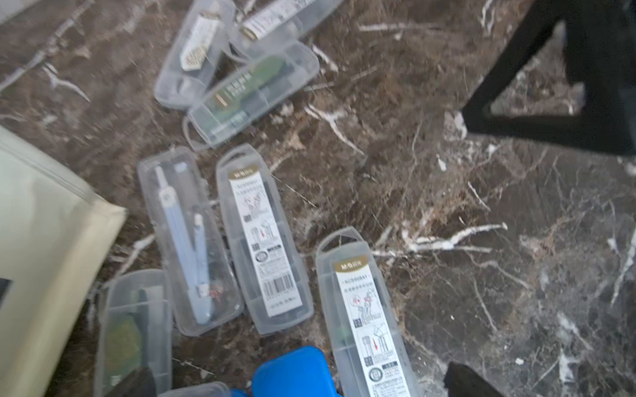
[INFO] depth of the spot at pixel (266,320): 190 millimeters
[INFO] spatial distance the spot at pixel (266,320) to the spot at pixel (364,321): 65 millimeters
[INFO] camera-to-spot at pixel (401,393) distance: 179 millimeters
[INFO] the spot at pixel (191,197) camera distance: 227 millimeters
